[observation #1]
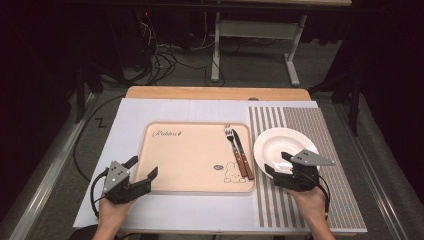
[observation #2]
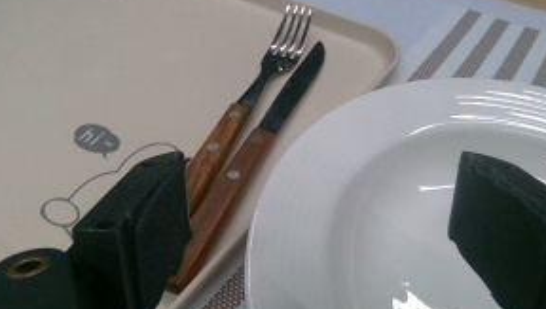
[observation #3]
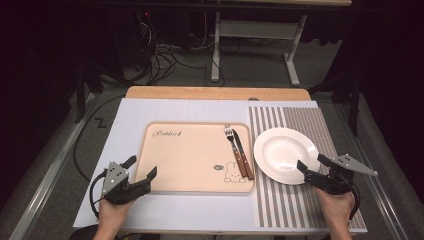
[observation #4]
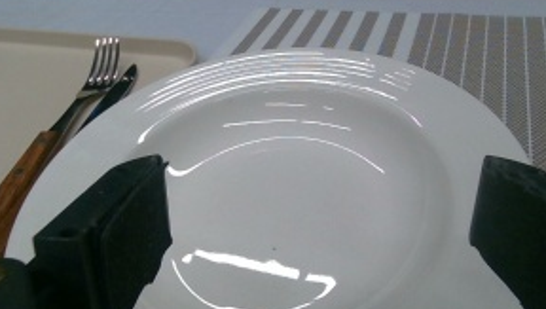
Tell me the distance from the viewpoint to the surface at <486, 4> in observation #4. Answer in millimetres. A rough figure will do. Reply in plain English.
336 mm, roughly.
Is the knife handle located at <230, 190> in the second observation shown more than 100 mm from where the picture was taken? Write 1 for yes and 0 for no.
1
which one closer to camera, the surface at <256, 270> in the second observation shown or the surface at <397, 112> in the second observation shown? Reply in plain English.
The surface at <256, 270> in the second observation shown, it seems.
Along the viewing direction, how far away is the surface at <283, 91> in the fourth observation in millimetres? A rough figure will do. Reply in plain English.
It's about 237 mm away.
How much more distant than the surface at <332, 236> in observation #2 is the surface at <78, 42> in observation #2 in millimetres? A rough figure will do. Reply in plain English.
It's 146 mm farther away.
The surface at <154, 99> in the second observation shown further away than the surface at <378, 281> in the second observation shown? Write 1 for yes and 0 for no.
1
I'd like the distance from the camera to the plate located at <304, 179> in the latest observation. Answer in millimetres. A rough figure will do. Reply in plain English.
It's 209 mm away.
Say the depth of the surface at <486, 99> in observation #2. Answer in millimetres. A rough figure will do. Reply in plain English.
The depth is 204 mm.
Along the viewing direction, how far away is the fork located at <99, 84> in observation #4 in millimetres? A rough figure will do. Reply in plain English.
It's about 316 mm away.
